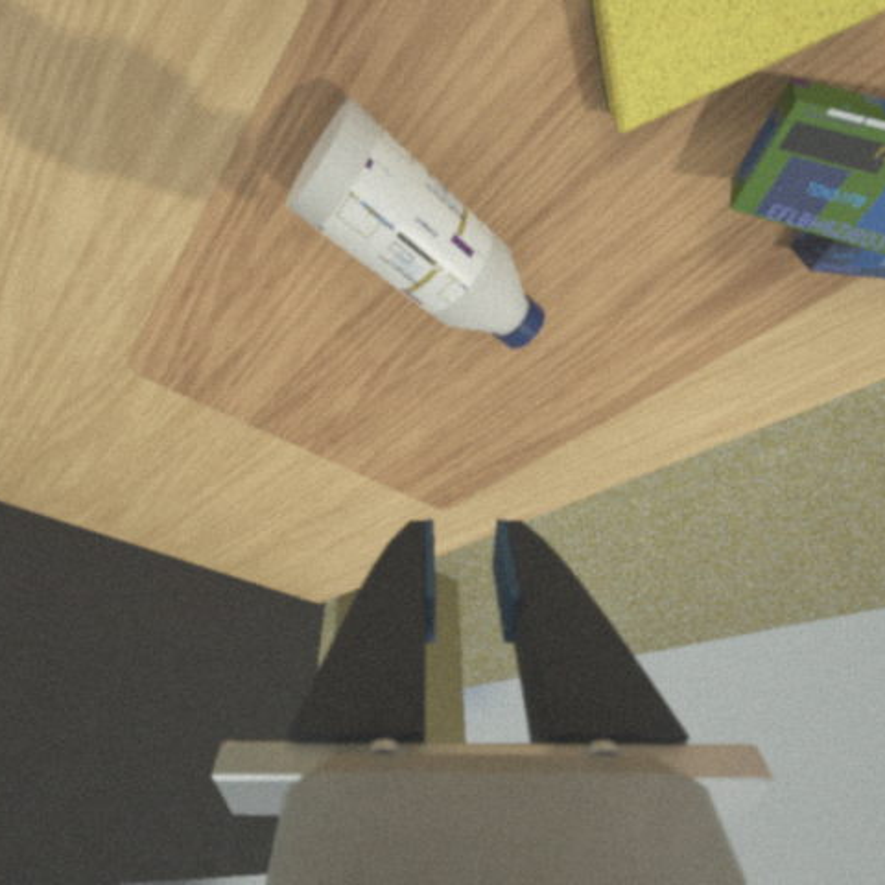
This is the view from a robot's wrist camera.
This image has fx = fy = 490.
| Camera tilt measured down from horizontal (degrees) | 38 |
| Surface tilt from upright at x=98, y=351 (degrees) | 90 |
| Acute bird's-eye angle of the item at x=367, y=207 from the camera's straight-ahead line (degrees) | 45 |
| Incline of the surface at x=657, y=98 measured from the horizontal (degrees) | 0 |
